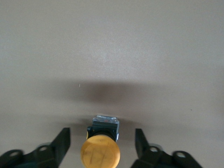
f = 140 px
distance gripper fingertips→the yellow button at <100, 150>? (in mm) -> 37
